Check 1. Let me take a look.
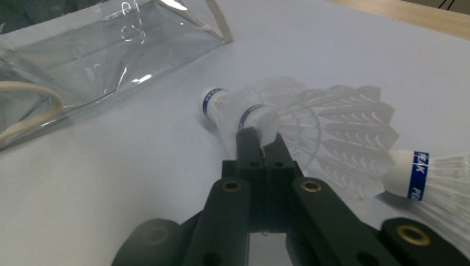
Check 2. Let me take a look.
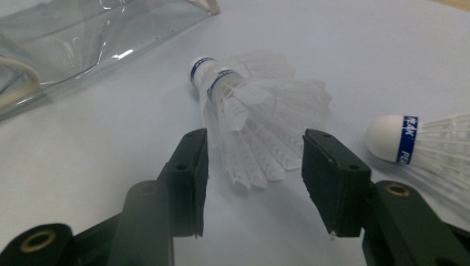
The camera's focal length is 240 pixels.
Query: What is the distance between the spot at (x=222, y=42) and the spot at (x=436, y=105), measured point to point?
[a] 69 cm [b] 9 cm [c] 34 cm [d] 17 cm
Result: [d]
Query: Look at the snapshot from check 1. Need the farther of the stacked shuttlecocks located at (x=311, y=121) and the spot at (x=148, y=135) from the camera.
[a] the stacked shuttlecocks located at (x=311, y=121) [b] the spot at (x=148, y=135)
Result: [b]
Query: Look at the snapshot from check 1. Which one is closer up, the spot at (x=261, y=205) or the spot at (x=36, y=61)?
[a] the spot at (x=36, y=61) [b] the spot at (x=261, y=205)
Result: [b]
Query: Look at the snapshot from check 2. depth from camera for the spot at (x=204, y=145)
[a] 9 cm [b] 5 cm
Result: [a]
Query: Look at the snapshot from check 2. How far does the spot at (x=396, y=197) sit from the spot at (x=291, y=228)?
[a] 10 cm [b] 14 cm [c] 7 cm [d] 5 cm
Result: [c]
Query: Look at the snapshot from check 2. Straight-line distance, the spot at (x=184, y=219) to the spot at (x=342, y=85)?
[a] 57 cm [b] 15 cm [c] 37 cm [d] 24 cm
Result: [b]
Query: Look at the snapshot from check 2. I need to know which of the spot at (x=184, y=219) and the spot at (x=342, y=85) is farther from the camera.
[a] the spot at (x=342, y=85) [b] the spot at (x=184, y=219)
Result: [a]
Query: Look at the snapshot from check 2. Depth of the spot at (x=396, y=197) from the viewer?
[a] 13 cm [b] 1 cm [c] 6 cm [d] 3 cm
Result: [c]
